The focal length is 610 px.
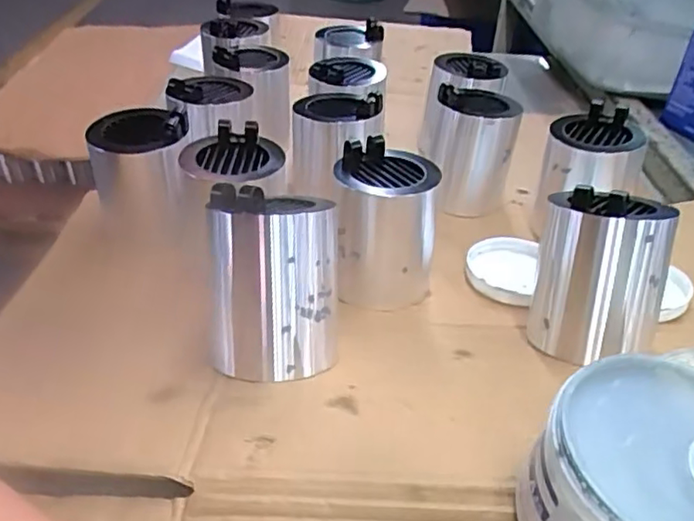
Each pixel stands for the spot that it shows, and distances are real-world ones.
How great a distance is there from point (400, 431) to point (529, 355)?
155 millimetres

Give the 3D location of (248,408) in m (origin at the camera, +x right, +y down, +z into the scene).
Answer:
(-0.058, 0.088, 0.361)

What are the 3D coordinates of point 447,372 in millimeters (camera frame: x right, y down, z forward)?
(69, 77, 419)

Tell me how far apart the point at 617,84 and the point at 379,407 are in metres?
0.710

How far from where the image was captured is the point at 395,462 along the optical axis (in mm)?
320

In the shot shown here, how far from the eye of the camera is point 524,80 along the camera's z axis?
3.495ft

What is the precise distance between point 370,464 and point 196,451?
0.092 m

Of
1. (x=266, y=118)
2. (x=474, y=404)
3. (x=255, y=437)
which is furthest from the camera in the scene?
(x=266, y=118)

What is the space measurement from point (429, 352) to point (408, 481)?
0.150 metres

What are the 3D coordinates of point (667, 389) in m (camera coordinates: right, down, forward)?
(0.137, 0.055, 0.260)

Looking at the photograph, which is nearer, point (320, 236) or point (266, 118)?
point (320, 236)

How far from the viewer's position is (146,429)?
0.336m

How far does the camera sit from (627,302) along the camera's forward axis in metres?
0.431

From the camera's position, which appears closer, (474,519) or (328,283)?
(474,519)

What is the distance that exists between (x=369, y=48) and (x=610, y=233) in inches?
17.83

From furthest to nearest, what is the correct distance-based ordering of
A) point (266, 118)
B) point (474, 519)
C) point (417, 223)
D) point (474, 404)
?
point (266, 118)
point (417, 223)
point (474, 404)
point (474, 519)

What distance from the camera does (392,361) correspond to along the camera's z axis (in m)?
0.434

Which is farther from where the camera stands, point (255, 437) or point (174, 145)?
point (174, 145)

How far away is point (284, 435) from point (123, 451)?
0.084 meters

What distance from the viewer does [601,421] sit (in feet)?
0.817

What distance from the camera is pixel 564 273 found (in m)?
0.441

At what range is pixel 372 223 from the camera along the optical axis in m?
0.478

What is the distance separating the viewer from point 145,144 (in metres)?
0.522
